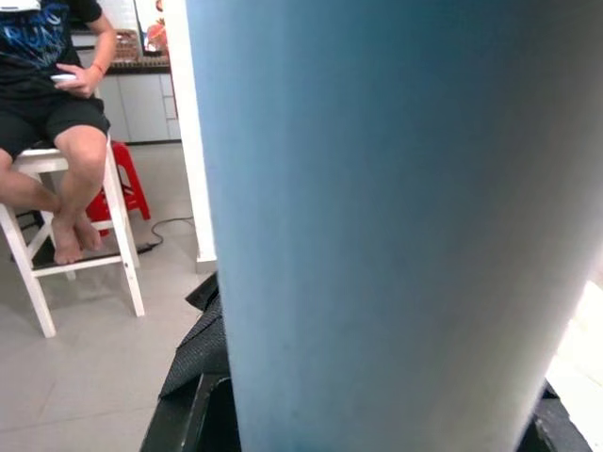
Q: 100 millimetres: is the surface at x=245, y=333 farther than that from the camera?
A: nope
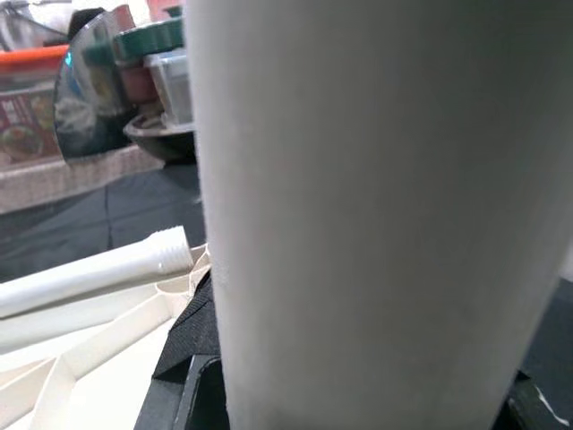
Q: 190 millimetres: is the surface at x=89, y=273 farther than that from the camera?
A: yep
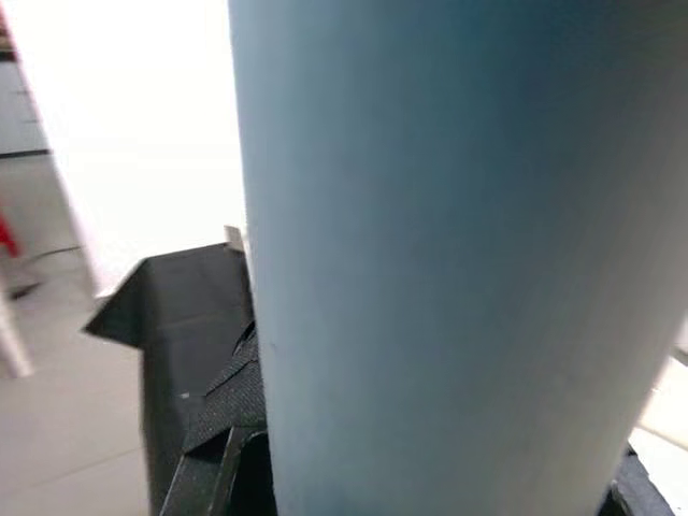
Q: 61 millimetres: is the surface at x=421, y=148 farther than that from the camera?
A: nope
